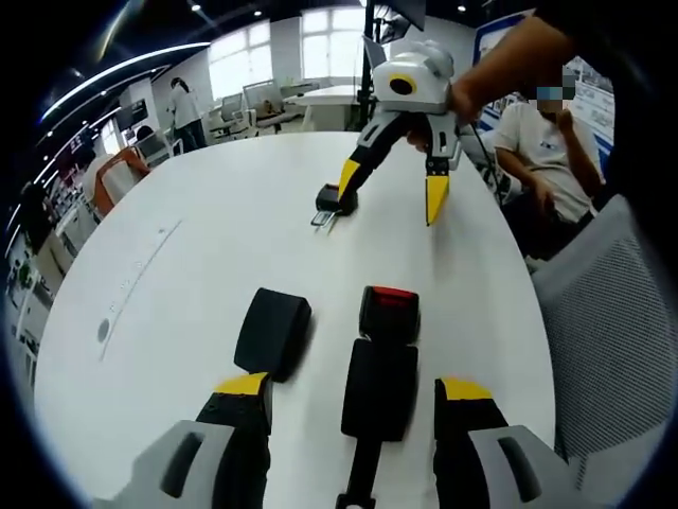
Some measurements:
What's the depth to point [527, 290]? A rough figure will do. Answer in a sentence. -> Point [527, 290] is at a depth of 23 cm.
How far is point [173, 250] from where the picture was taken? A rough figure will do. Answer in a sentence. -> Looking through the camera, point [173, 250] is about 27 cm away.
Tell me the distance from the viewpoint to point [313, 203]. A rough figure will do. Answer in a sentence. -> Relative to the camera, point [313, 203] sits at a depth of 33 cm.
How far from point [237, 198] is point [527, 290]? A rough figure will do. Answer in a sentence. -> distance from point [527, 290] to point [237, 198] is roughly 48 cm
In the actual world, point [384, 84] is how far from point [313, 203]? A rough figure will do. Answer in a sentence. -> A straight line from point [384, 84] to point [313, 203] would be 21 cm long.
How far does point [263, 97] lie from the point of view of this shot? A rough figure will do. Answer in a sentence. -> From where the picture was taken, point [263, 97] is about 232 cm away.
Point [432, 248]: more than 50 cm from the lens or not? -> No.
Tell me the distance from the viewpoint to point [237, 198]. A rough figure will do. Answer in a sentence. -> In this image, the depth of point [237, 198] is roughly 35 cm.
